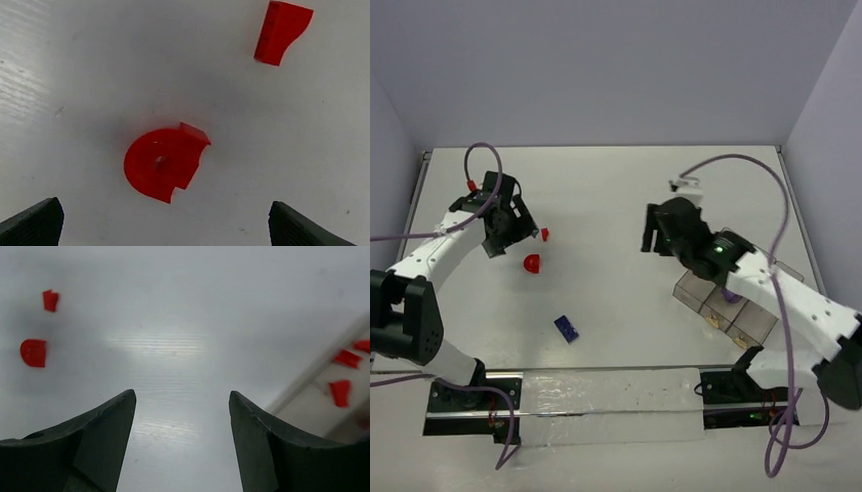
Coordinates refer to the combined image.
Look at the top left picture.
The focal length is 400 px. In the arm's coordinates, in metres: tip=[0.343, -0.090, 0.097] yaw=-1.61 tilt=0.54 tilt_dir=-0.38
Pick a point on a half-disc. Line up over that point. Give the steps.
Half-disc: pixel (164, 161)
Spot straight below the gripper: (142, 142)
Error right in the image: about 0.013 m
Error up in the image: about -0.015 m
Image right, in the arm's axes = (cos(yaw), sin(yaw)) = (cos(-1.61), sin(-1.61)) = (-0.039, -0.999)
Image up, in the arm's axes = (-sin(yaw), cos(yaw)) = (0.999, -0.039)
Move = error right * image right + error up * image up = 0.013 * (-0.039, -0.999) + (-0.015) * (0.999, -0.039) = (-0.015, -0.012) m
Goal = tip + move = (0.343, -0.090) + (-0.015, -0.012) = (0.328, -0.102) m
Distance to move = sqrt((-0.015)^2 + (-0.012)^2) = 0.019 m
Lined up before moving (within 0.02 m)? 0.019 < 0.02, so yes
